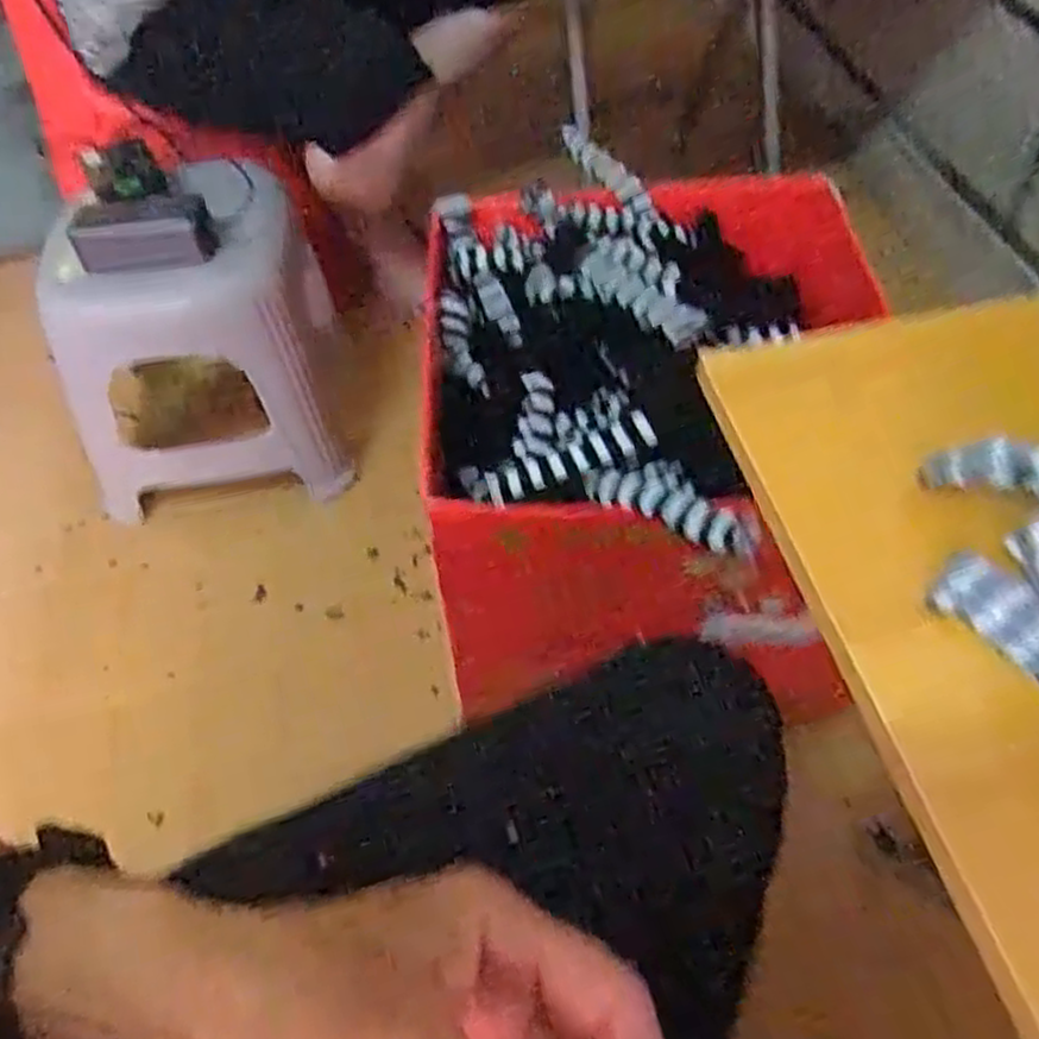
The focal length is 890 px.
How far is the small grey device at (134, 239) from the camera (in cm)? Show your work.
Opposite edges: (70, 243), (214, 226)
Real span: about 14.0 cm
Span in pixels = sqrt((214 - 70)^2 + (243 - 226)^2) = 145 px
Distance from the camera = focal length * real span / span in pixels = 890 * 14.0 / 145 = 85.9 cm
